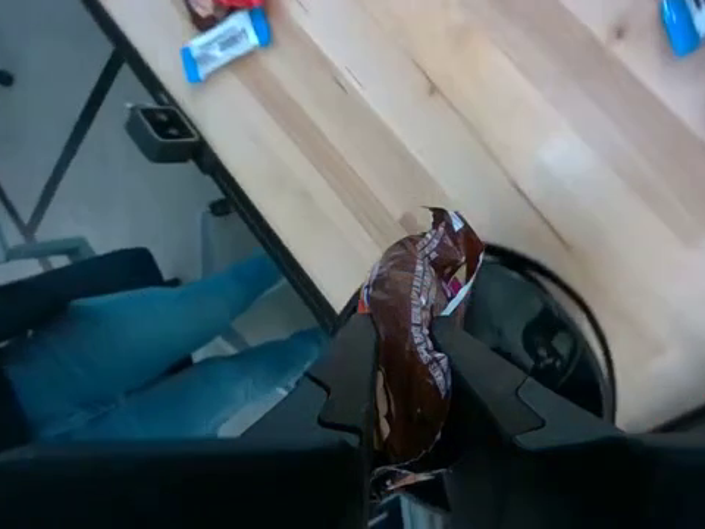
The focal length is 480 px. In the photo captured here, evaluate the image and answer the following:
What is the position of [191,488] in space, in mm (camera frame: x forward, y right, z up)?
(35, -12, -16)

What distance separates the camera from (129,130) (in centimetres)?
42.9

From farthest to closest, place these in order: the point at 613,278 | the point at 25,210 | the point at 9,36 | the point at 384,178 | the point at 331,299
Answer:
1. the point at 25,210
2. the point at 9,36
3. the point at 331,299
4. the point at 384,178
5. the point at 613,278

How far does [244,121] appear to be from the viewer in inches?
16.78

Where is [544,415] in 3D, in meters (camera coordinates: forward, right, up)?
(0.064, 0.026, -0.020)

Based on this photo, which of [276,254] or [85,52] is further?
[85,52]

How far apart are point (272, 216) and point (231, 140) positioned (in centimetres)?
8.1

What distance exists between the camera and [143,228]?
6.204ft

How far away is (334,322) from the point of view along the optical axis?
1.367 feet

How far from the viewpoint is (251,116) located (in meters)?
0.422

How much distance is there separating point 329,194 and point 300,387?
334 millimetres

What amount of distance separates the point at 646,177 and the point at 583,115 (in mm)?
54

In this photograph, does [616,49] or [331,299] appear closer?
[616,49]

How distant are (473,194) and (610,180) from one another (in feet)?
0.287

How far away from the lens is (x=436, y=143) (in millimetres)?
343

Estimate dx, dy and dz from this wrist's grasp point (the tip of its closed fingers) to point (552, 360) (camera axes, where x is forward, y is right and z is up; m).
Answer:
(0.208, 0.121, -0.047)

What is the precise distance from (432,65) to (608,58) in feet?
0.370

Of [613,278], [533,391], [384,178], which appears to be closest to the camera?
[533,391]

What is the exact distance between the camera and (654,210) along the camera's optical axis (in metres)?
0.283

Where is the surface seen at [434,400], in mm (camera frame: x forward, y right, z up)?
(86, 15, -24)

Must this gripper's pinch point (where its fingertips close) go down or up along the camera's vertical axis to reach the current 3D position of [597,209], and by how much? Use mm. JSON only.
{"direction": "up", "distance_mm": 53}

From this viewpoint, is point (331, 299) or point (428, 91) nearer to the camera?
point (428, 91)

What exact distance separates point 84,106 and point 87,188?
1.089ft

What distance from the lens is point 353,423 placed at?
0.202 feet

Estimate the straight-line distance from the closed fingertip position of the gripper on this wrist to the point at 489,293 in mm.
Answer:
241

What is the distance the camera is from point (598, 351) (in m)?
0.314

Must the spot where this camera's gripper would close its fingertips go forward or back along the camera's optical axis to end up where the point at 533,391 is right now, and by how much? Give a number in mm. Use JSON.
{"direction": "back", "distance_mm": 38}
